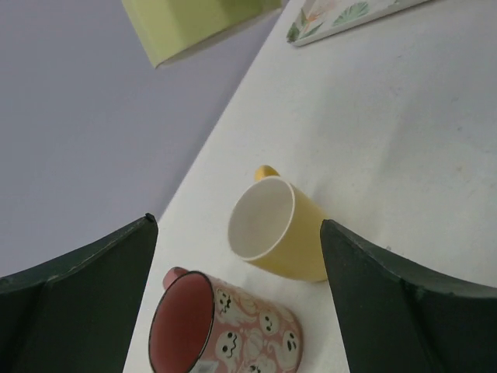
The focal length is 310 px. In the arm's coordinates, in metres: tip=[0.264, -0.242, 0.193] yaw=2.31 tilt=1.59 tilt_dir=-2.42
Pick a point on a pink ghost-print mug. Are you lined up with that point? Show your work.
Pink ghost-print mug: at (233, 330)
Spot straight below the gripper: (382, 317)
Error right in the picture ~ -0.083 m
Error up in the picture ~ -0.015 m
Picture right, in the arm's axes = (cos(yaw), sin(yaw)) = (cos(2.31), sin(2.31)) = (-0.674, 0.739)
Picture up, in the arm's axes = (-sin(yaw), cos(yaw)) = (-0.739, -0.674)
Move = error right * picture right + error up * picture up = -0.083 * (-0.674, 0.739) + (-0.015) * (-0.739, -0.674) = (0.067, -0.051) m
Goal = tip + move = (0.264, -0.242) + (0.067, -0.051) = (0.331, -0.293) m
Length of the move = sqrt(0.067**2 + (-0.051)**2) = 0.084 m
Lined up (within 0.02 m)? 0.084 >= 0.02, so no
